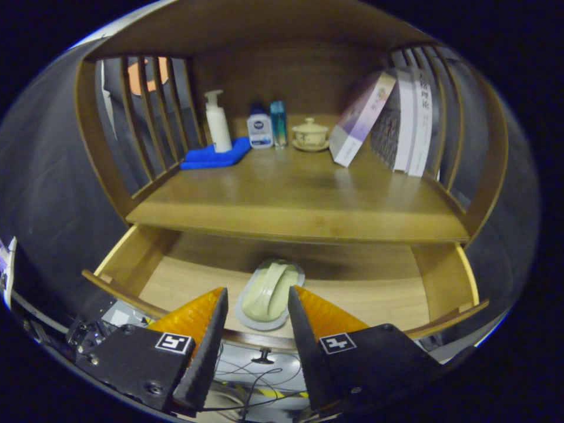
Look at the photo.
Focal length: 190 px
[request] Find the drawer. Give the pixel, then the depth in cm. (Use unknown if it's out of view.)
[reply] (137, 258), 23.9 centimetres
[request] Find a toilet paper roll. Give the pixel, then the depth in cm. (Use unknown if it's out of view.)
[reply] unknown
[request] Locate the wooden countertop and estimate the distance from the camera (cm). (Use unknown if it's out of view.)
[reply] (301, 200), 25.2 centimetres
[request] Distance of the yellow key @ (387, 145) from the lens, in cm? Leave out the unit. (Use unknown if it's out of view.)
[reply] unknown
